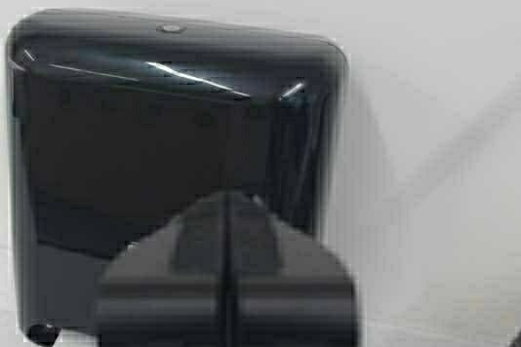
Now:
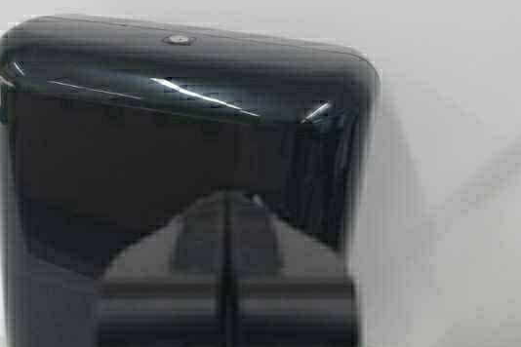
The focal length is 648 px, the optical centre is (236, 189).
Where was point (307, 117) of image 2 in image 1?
[284, 95]
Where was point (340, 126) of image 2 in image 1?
[312, 102]
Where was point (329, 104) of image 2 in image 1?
[304, 83]
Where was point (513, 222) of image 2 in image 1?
[473, 195]
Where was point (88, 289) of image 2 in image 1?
[91, 252]
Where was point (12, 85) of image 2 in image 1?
[23, 69]
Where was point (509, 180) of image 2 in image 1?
[469, 157]
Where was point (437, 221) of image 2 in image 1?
[405, 195]
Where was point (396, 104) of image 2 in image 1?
[367, 89]
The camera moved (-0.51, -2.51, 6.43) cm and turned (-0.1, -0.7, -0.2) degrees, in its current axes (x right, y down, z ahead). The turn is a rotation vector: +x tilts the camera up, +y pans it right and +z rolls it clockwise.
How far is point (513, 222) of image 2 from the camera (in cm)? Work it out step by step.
Match in image 1: (473, 195)
Lens distortion: small
Without the rotation = (473, 195) rotated by (0.1, 0.7, 0.2) degrees = (482, 195)
Parallax in x = 482 - 513 = -31 px
Pixels from centre = 482 - 236 = 246 px
Depth = (focal length * move right - pixels from centre * move ahead) / parallax = (648 * (-0.51) - 246 * 6.43) / (-31) = (-330.48 - 1581.78) / (-31) = -1912.26 / (-31) = 61.7 cm
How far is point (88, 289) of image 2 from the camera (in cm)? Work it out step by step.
Match in image 1: (91, 252)
Lens distortion: small
Without the rotation = (91, 252) rotated by (0.1, 0.7, 0.2) degrees = (99, 250)
Parallax in y = 250 - 289 = -39 px
Pixels from centre = 250 - 189 = 61 px
Depth = (focal length * move down - pixels from centre * move ahead) / parallax = (648 * (-2.51) - 61 * 6.43) / (-39) = (-1626.48 - 392.23) / (-39) = -2018.71 / (-39) = 51.8 cm
